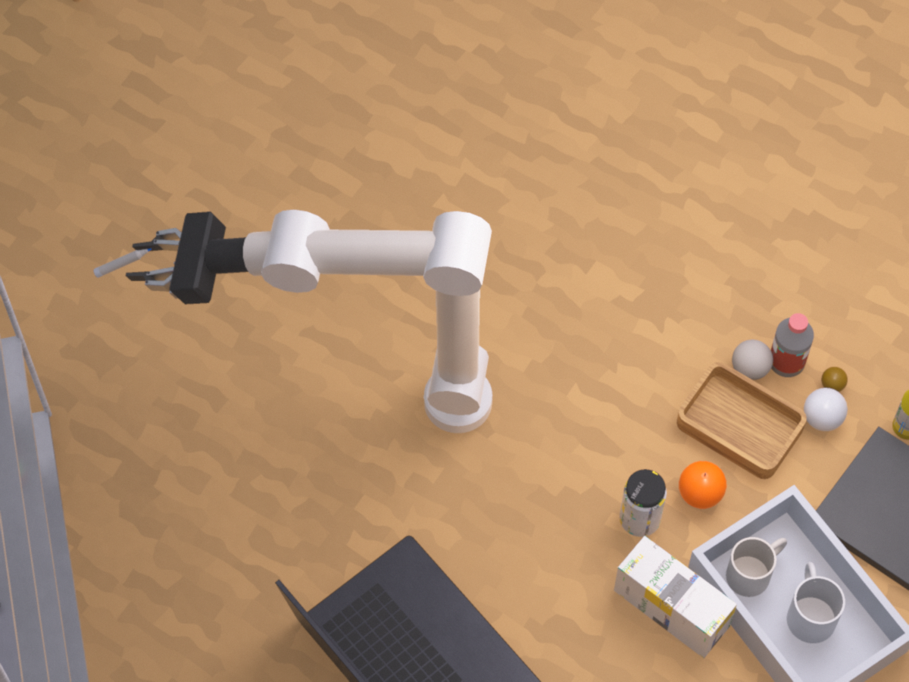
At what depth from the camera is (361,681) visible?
3.168m

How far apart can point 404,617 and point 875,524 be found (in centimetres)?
75.9

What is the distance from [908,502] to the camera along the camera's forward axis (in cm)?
350.3

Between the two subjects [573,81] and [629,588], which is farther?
[573,81]

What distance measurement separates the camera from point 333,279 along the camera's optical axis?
12.187ft

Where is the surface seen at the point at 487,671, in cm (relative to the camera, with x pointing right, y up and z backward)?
(5.1, -50.7, -338.3)

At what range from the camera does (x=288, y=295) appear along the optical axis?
370.0cm

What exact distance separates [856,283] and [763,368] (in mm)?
260

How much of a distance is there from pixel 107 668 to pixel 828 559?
3.725 ft

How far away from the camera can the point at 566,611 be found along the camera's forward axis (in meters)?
3.441

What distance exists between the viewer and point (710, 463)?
11.463 feet

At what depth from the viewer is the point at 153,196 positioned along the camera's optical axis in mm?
3790

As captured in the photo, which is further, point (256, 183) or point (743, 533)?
point (256, 183)

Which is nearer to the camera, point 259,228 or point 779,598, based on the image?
point 779,598

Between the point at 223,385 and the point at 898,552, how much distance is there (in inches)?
44.07

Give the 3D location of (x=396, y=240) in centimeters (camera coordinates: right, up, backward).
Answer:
(-8.3, 14.4, -316.8)

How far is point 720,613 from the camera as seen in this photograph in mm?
3334

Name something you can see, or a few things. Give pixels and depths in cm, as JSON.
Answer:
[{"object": "ball", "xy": [752, 359], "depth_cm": 357.4}, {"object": "box", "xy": [674, 596], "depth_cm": 334.6}]
